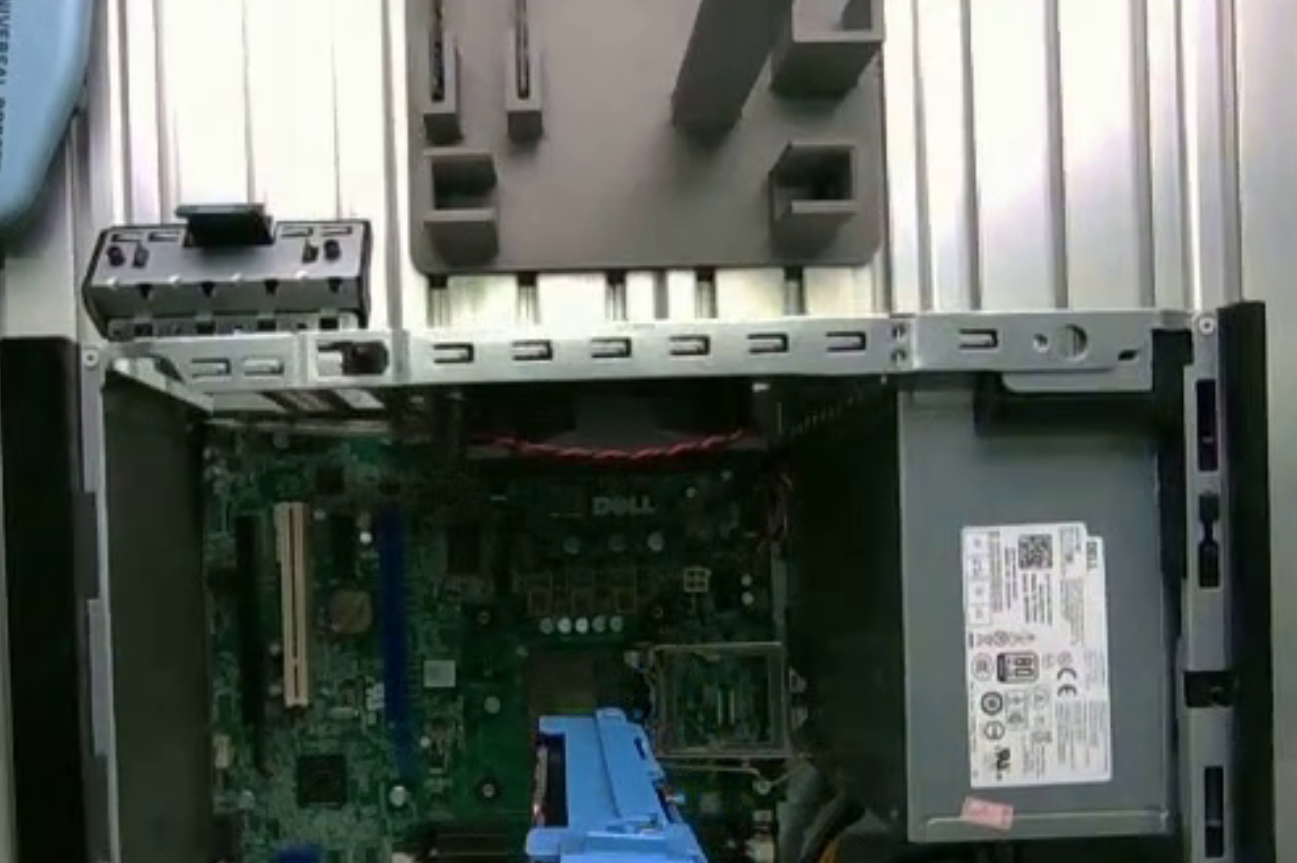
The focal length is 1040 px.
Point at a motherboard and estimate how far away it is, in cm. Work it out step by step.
Pixel: (419, 601)
Endpoints: (215, 703), (791, 686)
Span in pixels = √((791 - 215)² + (703 - 686)²) = 576 px
Physical span ≈ 24.6 cm
Depth = focal length · physical span / span in pixels = 1040 · 24.6 / 576 = 44.4 cm
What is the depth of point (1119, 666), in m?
0.308
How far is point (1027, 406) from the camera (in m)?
0.297
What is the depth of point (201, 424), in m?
0.446
